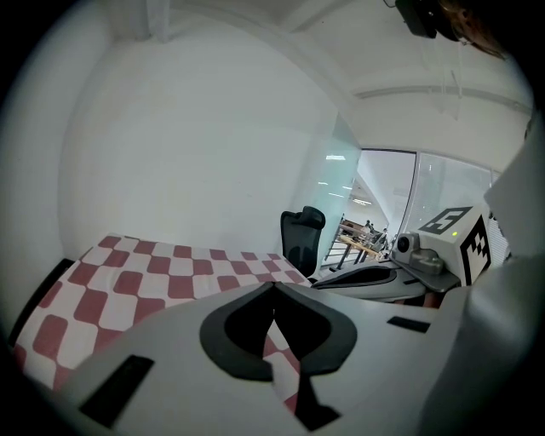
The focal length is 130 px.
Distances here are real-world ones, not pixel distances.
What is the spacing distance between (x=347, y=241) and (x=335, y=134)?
1.965 metres

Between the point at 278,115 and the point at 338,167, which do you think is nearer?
the point at 278,115

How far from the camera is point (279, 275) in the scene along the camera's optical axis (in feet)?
1.619

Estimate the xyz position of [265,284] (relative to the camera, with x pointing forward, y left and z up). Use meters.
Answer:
(0.101, 0.007, -0.055)

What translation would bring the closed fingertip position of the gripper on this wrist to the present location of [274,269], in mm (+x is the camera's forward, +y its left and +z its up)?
(419, 2, -164)

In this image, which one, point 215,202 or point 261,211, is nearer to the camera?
point 215,202

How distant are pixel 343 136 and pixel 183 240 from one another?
2.204m

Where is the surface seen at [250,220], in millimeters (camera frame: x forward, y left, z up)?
(1192, 211, -12)

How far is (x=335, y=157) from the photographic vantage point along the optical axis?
4.890 feet

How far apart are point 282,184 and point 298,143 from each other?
18.24 inches

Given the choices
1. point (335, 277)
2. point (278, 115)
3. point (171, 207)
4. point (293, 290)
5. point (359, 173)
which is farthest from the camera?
point (359, 173)

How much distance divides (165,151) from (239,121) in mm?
593

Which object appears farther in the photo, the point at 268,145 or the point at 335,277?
the point at 268,145

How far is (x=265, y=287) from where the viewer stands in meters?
0.096

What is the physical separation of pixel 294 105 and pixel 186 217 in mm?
1430

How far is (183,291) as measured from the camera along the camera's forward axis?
259mm

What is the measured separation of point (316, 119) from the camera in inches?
47.11

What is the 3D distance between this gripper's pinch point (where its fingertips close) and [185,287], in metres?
0.316

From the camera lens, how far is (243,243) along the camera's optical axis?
4.013 feet

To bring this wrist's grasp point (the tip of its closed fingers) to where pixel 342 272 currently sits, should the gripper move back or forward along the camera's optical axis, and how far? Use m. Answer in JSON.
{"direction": "forward", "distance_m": 0.025}

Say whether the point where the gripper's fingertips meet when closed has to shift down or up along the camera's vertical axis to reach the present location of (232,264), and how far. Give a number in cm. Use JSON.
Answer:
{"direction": "down", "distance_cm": 12.0}

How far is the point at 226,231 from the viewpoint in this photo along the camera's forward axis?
3.608 ft

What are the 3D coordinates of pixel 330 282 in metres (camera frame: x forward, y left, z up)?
(0.118, -0.059, -0.065)

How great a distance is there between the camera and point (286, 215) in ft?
3.275

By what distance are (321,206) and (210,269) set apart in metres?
1.538

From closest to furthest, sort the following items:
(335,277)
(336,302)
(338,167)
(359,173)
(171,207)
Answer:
(336,302) < (335,277) < (171,207) < (338,167) < (359,173)

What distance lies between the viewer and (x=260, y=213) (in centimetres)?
122.1
